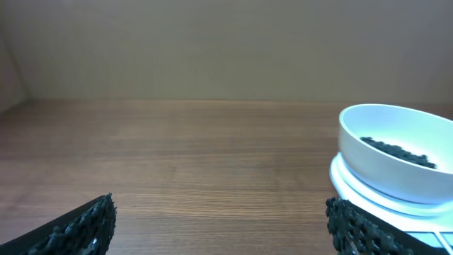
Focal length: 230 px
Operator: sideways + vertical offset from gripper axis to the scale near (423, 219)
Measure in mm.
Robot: Aligning the claw with the scale near (423, 219) in the gripper's own frame takes 231 mm to the right and 142 mm down.
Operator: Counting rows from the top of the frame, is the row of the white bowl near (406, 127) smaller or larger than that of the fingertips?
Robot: The row number is smaller for the white bowl near (406, 127).
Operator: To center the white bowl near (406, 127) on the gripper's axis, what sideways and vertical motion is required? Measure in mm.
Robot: It's 278 mm to the right and 82 mm down.
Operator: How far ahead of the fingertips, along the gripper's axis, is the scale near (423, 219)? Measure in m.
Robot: Approx. 0.122 m.
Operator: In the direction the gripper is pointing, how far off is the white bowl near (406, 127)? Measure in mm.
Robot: About 246 mm, forward only.
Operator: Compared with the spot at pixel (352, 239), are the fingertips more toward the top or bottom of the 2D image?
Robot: The fingertips are closer to the top edge than the spot at pixel (352, 239).
